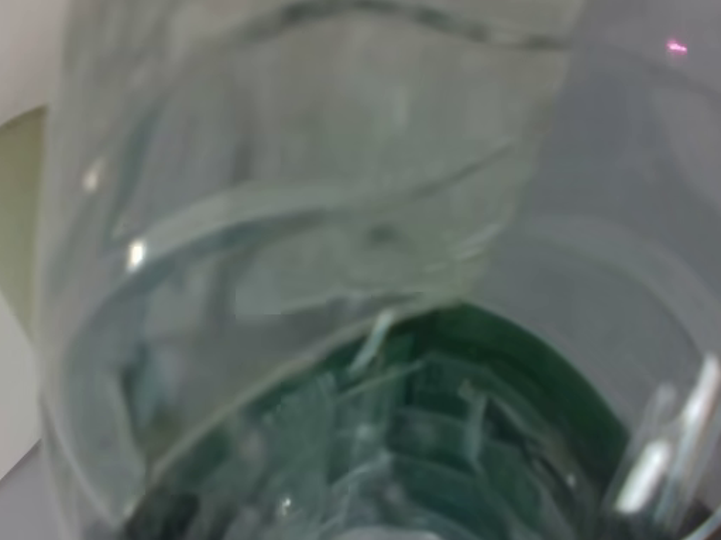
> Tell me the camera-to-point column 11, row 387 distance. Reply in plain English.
Maybe 33.7 cm.
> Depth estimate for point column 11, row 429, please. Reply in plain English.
The camera is 36.0 cm from point column 11, row 429.
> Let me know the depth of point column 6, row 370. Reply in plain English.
Estimated at 32.6 cm.
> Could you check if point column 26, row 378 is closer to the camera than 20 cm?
nope
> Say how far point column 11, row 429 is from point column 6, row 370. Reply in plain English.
~4.6 cm
